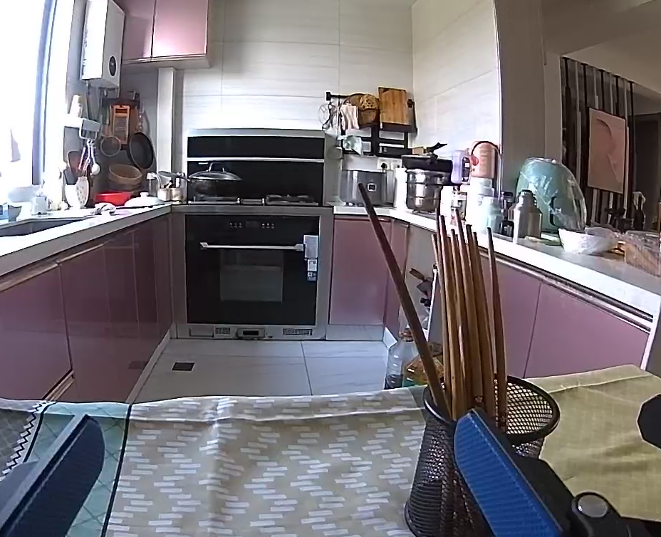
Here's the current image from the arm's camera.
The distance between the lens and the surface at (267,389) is 1.92 meters.
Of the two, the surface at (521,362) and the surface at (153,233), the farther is the surface at (153,233).
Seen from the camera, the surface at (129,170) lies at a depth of 2.52 meters.
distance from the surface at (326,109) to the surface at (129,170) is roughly 1.35 meters
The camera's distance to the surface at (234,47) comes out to 2.65 meters.
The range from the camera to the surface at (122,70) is 2.46 meters.
